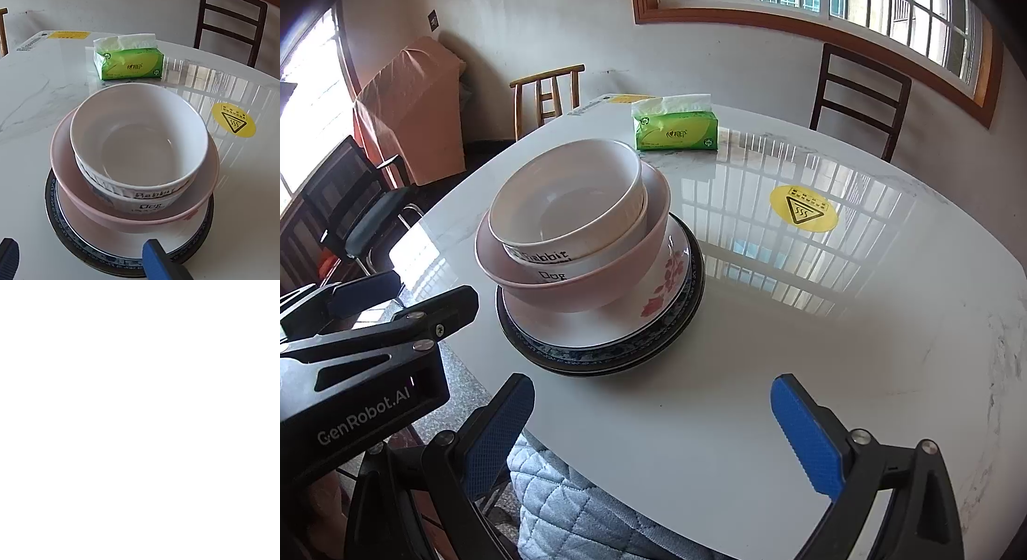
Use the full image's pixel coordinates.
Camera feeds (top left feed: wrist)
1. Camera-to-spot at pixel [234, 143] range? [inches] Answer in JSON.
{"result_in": 15.0}
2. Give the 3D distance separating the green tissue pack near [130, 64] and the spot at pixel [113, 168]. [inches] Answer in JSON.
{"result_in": 11.6}
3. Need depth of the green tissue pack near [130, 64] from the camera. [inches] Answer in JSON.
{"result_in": 17.5}
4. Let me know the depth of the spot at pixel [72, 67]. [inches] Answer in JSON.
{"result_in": 19.8}
